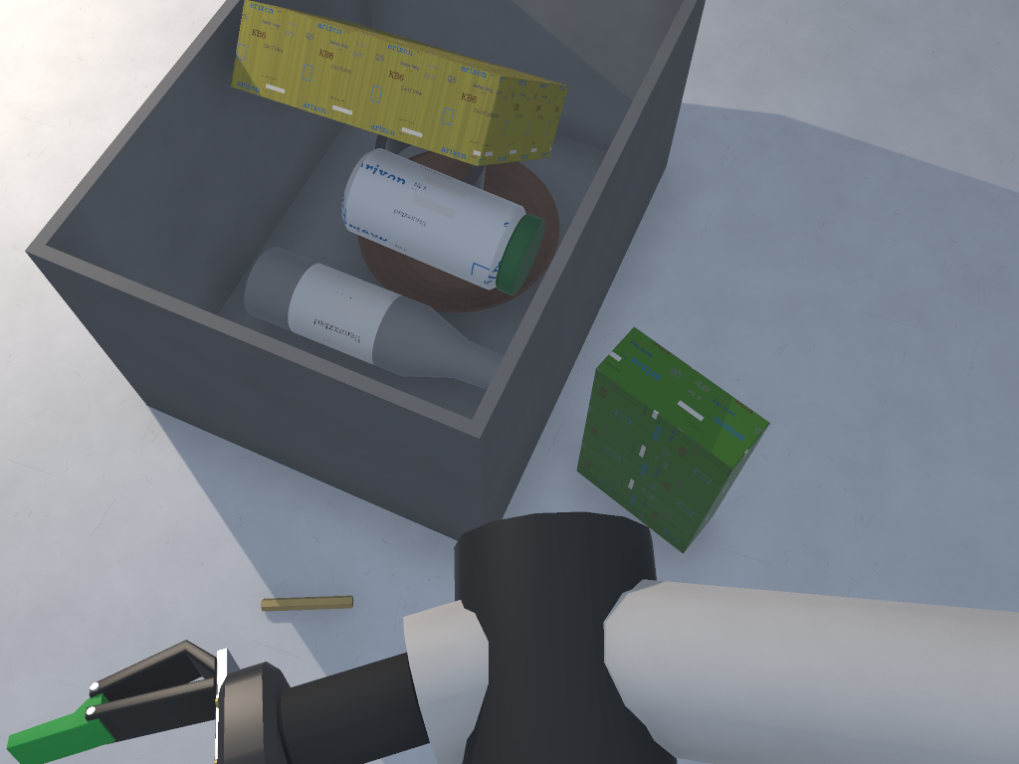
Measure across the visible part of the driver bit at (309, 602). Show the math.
Real size ≈ 6.6 cm
Edge pixels: (261, 605), (352, 601)
Size in the image = √((352 - 261)² + (605 - 601)²) = 91 px
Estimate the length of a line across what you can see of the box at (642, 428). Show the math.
Real size ≈ 10.6 cm
Edge pixels: (591, 392), (728, 489)
Size in the image = √((728 - 591)² + (489 - 392)²) = 168 px
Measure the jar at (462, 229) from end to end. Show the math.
Real size ≈ 15.2 cm
Edge pixels: (347, 182), (534, 259)
Size in the image = √((534 - 347)² + (259 - 182)²) = 202 px
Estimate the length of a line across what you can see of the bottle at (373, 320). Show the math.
Real size ≈ 5.8 cm
Edge pixels: (358, 358), (386, 289)
Size in the image = √((386 - 358)² + (358 - 289)²) = 74 px
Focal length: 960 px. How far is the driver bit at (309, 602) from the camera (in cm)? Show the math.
Distance = focal length · real size / size in the image = 960 · 6.6 / 91 = 69.6 cm
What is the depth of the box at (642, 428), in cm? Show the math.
Distance = focal length · real size / size in the image = 960 · 10.6 / 168 = 60.6 cm
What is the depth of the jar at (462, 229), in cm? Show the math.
Distance = focal length · real size / size in the image = 960 · 15.2 / 202 = 72.2 cm
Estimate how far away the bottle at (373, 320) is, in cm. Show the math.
Distance = focal length · real size / size in the image = 960 · 5.8 / 74 = 75.2 cm
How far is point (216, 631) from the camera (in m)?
0.691
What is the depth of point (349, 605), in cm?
69.3
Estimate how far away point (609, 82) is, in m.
0.809
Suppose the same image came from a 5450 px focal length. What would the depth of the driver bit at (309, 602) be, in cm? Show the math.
Distance = focal length · real size / size in the image = 5450 · 6.6 / 91 = 395.3 cm
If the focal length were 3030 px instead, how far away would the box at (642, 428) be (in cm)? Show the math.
Distance = focal length · real size / size in the image = 3030 · 10.6 / 168 = 191.2 cm
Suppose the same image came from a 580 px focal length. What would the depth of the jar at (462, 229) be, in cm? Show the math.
Distance = focal length · real size / size in the image = 580 · 15.2 / 202 = 43.6 cm
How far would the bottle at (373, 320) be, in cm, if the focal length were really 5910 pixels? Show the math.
Distance = focal length · real size / size in the image = 5910 · 5.8 / 74 = 463.2 cm
